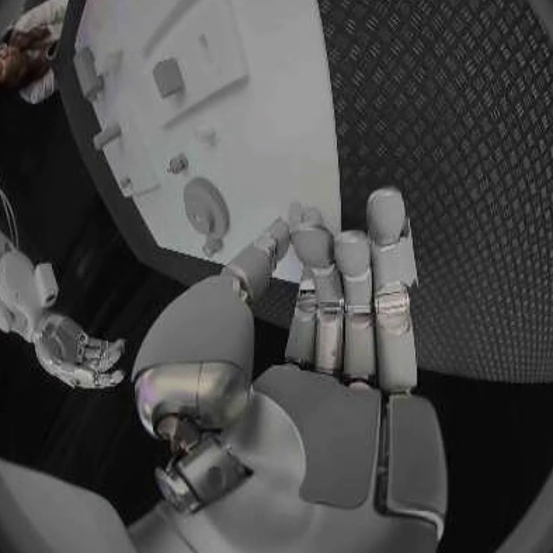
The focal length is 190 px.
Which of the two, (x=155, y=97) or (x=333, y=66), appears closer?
(x=333, y=66)

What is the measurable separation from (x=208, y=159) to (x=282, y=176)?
76 mm

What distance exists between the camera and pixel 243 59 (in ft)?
0.285

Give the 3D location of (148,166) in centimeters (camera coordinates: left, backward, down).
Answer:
(17.0, -20.0, -11.3)

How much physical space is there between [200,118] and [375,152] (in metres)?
0.139

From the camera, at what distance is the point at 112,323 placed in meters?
0.936

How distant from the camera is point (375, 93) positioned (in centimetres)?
7.7

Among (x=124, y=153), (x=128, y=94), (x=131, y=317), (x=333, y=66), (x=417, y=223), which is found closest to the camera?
(x=333, y=66)

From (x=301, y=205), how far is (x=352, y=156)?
51mm

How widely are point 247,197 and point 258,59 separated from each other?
0.309 feet

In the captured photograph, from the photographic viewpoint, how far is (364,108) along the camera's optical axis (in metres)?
0.085

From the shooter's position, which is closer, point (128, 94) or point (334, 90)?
point (334, 90)

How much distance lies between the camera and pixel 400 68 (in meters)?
0.061

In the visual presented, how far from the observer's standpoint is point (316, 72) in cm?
8.0

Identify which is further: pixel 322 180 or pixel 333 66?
pixel 322 180

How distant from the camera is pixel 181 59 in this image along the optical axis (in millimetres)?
94

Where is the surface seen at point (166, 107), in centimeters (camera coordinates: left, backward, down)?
(10.2, -12.9, -12.2)

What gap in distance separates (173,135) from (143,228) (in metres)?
0.292

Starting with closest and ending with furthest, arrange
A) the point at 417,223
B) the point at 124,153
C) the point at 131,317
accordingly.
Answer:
the point at 417,223 < the point at 124,153 < the point at 131,317

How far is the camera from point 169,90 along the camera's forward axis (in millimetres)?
99

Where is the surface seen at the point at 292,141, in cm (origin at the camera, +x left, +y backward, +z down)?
(-1.1, -11.4, -7.3)

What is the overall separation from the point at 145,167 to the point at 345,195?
249 mm

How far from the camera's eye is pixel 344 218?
138 millimetres
